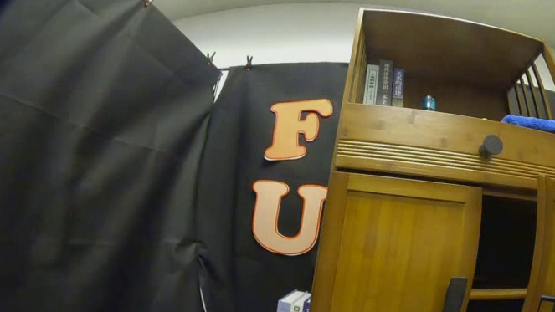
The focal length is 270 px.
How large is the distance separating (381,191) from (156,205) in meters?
0.797

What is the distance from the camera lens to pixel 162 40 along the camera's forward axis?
717 mm

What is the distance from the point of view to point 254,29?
1.998 meters

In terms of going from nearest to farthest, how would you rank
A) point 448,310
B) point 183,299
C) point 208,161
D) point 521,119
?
1. point 448,310
2. point 521,119
3. point 183,299
4. point 208,161

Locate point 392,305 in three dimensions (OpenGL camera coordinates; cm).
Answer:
(18.5, -28.8, -35.6)

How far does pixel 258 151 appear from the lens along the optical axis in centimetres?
120.9

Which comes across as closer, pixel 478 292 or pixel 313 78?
pixel 478 292

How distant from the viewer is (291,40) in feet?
5.905

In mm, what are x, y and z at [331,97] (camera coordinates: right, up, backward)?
(239, 311, -1194)

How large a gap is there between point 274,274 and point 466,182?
2.895ft

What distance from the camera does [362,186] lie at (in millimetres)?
444

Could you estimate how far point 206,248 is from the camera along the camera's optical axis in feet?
3.455

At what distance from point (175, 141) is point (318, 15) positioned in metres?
1.595

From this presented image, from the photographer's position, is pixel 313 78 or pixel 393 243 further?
pixel 313 78

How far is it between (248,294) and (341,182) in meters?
0.874

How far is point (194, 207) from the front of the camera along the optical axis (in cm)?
109.4

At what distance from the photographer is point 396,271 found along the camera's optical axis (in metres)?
0.375

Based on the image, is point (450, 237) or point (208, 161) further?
point (208, 161)

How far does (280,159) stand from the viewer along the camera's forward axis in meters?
1.162

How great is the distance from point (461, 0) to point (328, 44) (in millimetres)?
1244

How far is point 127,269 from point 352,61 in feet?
3.137

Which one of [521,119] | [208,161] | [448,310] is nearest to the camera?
[448,310]

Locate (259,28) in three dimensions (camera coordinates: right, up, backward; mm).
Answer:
(-197, 1181, -1979)
